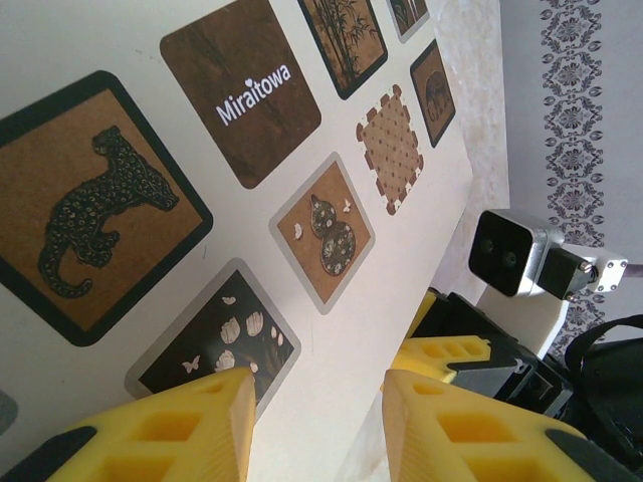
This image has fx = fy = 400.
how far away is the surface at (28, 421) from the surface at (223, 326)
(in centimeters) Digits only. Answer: 4.1
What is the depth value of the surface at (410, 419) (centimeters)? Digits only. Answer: 6.9
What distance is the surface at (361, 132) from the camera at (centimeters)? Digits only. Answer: 13.9
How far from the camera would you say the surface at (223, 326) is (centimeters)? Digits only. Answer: 9.7
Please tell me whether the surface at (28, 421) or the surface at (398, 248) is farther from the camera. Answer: surface at (398, 248)
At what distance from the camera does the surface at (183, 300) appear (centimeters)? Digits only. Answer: 8.8
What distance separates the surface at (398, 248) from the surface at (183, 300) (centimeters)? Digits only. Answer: 9.6
